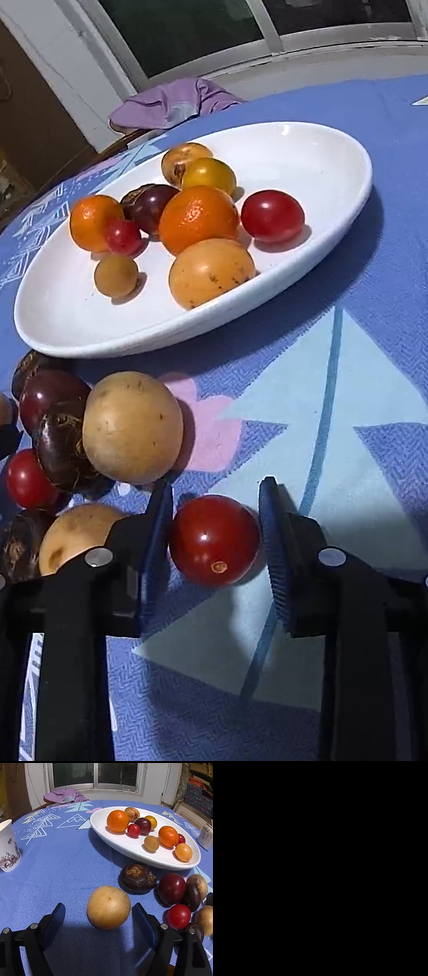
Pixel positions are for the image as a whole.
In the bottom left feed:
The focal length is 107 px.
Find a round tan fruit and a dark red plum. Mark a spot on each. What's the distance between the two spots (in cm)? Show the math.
Round tan fruit: at (108, 907), depth ≈ 9.1 cm
Dark red plum: at (172, 888), depth ≈ 10.1 cm
Offset in the image plane ≈ 7.6 cm
Depth offset = 10.1 − 9.1 = 1.0 cm
Distance = √(offset in the image plane² + depth offset²) = √(7.6² + 1.0²) = 7.7 cm
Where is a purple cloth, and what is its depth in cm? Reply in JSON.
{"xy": [65, 796], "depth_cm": 71.3}
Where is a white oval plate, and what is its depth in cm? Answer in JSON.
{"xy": [135, 856], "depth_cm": 13.1}
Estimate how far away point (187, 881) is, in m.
0.119
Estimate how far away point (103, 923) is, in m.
0.090
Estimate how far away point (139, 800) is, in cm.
101.8
